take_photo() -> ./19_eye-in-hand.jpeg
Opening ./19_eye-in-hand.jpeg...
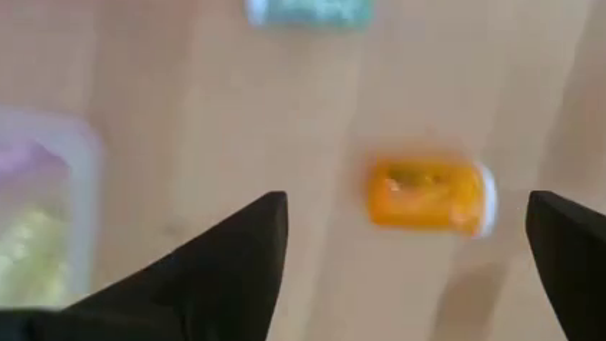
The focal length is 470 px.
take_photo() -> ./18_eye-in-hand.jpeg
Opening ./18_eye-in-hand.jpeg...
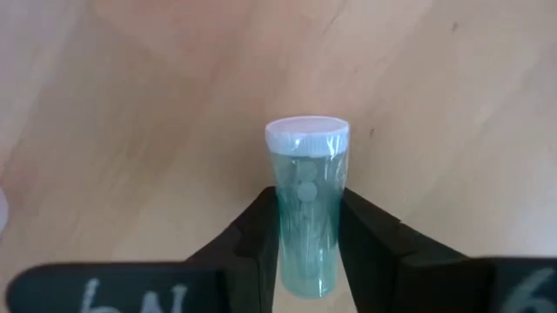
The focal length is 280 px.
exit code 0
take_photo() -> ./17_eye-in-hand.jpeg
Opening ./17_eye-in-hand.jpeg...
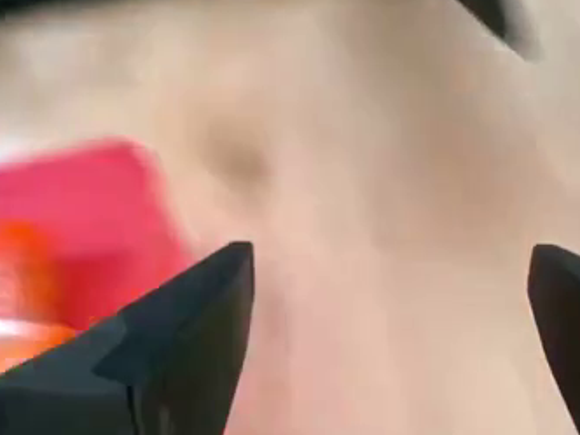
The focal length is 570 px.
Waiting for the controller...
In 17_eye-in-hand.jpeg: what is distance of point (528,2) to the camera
Measured from the camera, point (528,2) is 35.3 cm away.
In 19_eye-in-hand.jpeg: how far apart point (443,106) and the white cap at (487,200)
Point (443,106) and the white cap at (487,200) sit about 6.4 cm from each other.
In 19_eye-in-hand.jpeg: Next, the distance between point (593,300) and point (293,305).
Point (293,305) lies at a distance from point (593,300) of about 24.5 cm.
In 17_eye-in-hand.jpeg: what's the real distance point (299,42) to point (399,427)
Measured point to point, point (299,42) and point (399,427) are 25.2 cm apart.
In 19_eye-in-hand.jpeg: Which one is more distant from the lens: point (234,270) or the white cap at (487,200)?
Of point (234,270) and the white cap at (487,200), the more distant from the viewpoint is the white cap at (487,200).
